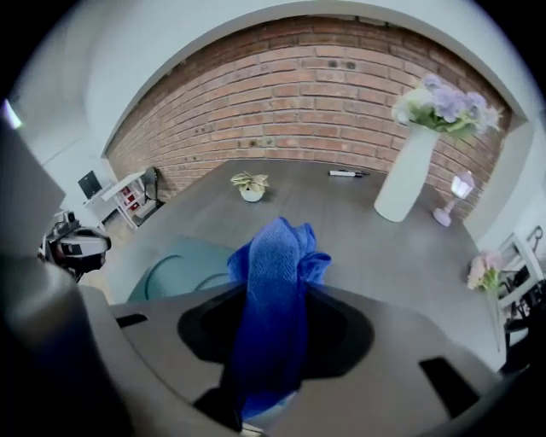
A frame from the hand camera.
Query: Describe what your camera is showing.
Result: A wide-angle view shows a blue cloth at the gripper above a grey table with a small potted plant, a pen-like object, a white vase of flowers and a small lamp-shaped ornament, with a brick wall behind.
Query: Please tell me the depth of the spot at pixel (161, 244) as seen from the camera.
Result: ~270 mm.
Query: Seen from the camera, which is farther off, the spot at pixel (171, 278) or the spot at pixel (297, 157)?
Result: The spot at pixel (297, 157).
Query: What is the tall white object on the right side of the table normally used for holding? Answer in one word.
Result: Flowers
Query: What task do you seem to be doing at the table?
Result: Handling a blue cloth
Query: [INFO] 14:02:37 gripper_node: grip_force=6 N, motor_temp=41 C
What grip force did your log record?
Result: 6 N
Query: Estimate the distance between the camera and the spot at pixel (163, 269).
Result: ~148 mm.
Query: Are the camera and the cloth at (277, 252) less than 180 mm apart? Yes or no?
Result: Yes.
